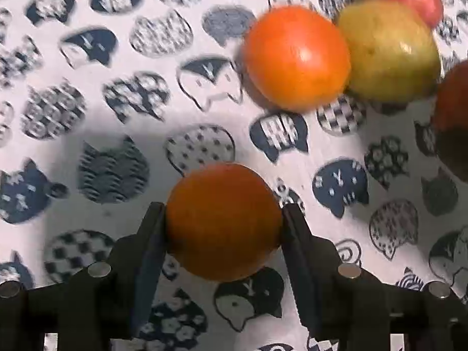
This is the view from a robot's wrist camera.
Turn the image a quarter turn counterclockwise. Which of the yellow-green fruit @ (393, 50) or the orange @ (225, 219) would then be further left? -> the yellow-green fruit
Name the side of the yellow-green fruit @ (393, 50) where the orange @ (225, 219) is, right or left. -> left
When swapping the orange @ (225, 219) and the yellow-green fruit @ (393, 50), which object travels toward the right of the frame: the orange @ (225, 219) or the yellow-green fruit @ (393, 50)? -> the orange
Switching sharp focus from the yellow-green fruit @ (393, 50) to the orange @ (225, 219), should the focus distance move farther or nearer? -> nearer
